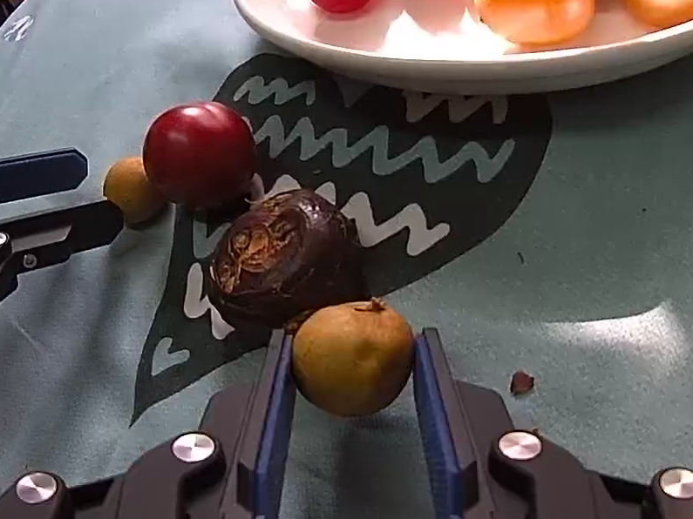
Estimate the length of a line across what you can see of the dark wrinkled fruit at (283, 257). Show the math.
Actual span ~ 4.4 cm
Edges: (208, 285), (356, 232)
Span in the image = sqrt((356 - 208)**2 + (285 - 232)**2) = 157 px
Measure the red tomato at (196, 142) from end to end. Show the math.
Actual span ~ 3.6 cm
Edges: (191, 103), (206, 207)
Span in the image = sqrt((206 - 191)**2 + (207 - 103)**2) = 105 px
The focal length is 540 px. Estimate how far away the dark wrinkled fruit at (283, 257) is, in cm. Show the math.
Depth = focal length * actual span / span in the image = 540 * 4.4 / 157 = 15.1 cm
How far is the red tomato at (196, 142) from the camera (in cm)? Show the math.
Depth = focal length * actual span / span in the image = 540 * 3.6 / 105 = 18.5 cm
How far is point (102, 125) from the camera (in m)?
0.25
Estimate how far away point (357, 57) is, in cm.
16.0
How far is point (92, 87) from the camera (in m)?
0.28
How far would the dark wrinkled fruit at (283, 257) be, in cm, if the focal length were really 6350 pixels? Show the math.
Depth = focal length * actual span / span in the image = 6350 * 4.4 / 157 = 178.0 cm
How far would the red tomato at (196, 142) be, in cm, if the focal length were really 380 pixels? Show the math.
Depth = focal length * actual span / span in the image = 380 * 3.6 / 105 = 13.0 cm
